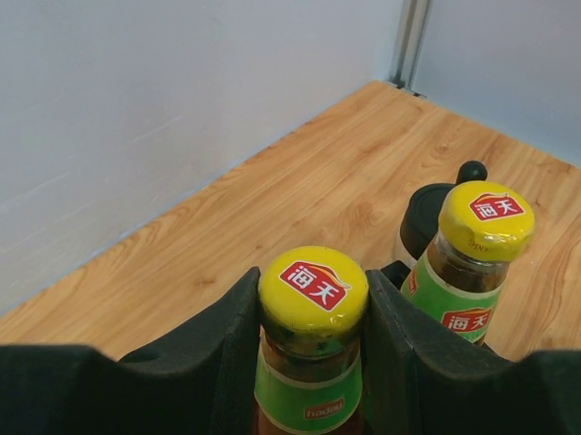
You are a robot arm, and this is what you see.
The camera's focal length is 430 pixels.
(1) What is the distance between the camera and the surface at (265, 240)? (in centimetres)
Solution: 39.1 cm
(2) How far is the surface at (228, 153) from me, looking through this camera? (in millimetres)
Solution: 445 mm
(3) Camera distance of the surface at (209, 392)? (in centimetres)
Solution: 6.1 cm
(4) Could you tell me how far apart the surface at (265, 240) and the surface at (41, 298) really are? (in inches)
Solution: 7.2 in
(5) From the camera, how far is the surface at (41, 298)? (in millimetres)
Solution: 344 mm
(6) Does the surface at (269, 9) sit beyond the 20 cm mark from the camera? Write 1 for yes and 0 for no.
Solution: 1
